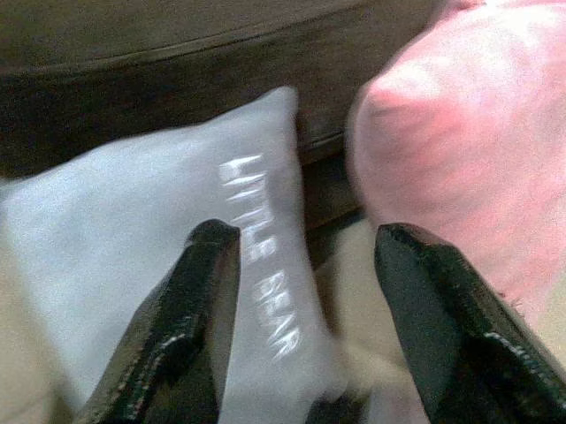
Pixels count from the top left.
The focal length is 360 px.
Between the grey pillow at (133, 230) and the pink pillow at (461, 149), the nearer to the camera turns out to be the pink pillow.
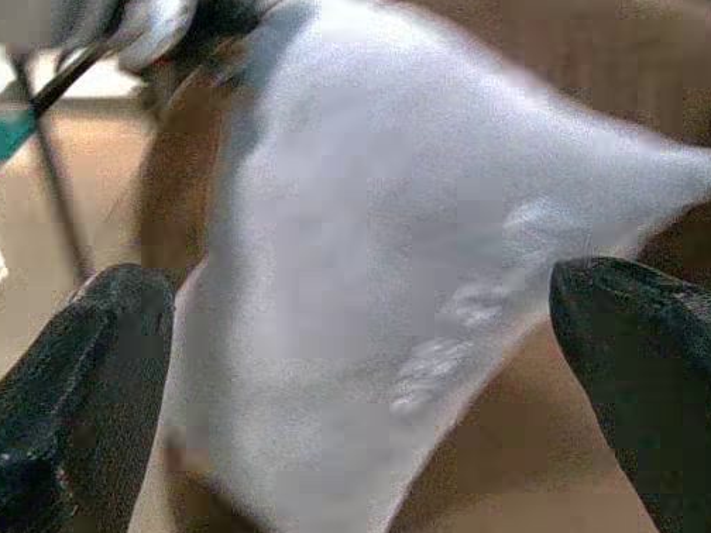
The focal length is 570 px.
Between pixel (443, 322) and pixel (69, 439), the nearer to the camera turns out to be pixel (69, 439).
